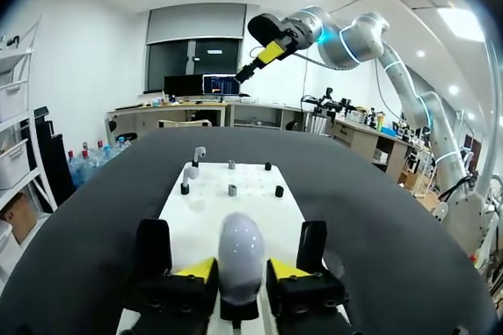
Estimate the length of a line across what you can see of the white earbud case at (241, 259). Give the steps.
True span ≈ 2.2 cm
Endpoints: (218, 258), (263, 261)
Span in the image = √((263 - 218)² + (261 - 258)²) = 45 px
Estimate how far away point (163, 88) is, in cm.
239.5
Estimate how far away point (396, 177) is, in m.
1.79
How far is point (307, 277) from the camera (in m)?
0.08
